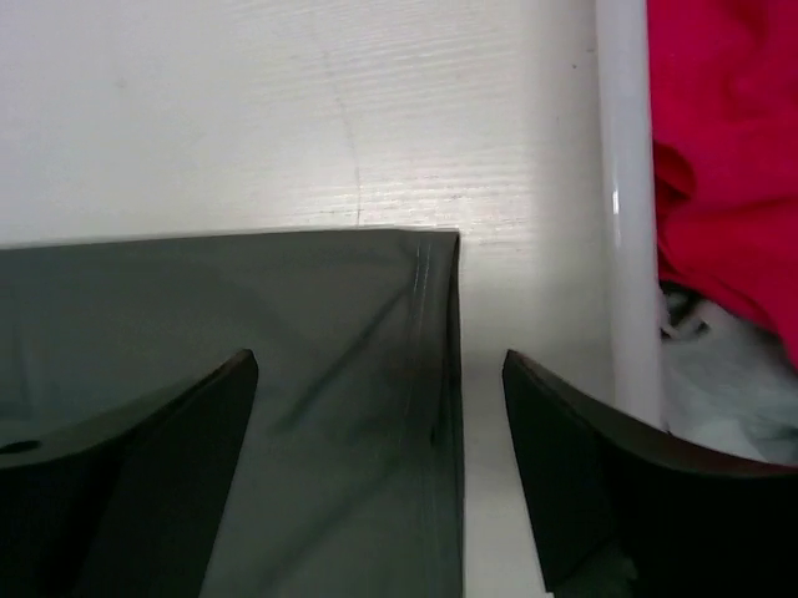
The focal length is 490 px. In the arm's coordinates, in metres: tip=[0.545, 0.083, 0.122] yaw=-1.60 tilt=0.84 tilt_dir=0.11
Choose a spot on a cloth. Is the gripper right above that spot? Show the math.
Cloth: pixel (725, 55)
Spot straight below the gripper: (418, 325)
Gap right in the picture: about 0.117 m
Gap up in the picture: about 0.105 m
Picture right, in the arm's axes = (cos(yaw), sin(yaw)) = (cos(-1.60), sin(-1.60)) = (-0.029, -1.000)
Picture up, in the arm's axes = (-sin(yaw), cos(yaw)) = (1.000, -0.029)
Move = gap right * picture right + gap up * picture up = 0.117 * (-0.029, -1.000) + 0.105 * (1.000, -0.029) = (0.102, -0.120) m
Goal = tip + move = (0.545, 0.083) + (0.102, -0.120) = (0.647, -0.037) m
Distance to move = sqrt(0.102^2 + (-0.120)^2) = 0.157 m
Lined up (within 0.02 m)? 0.157 >= 0.02, so no
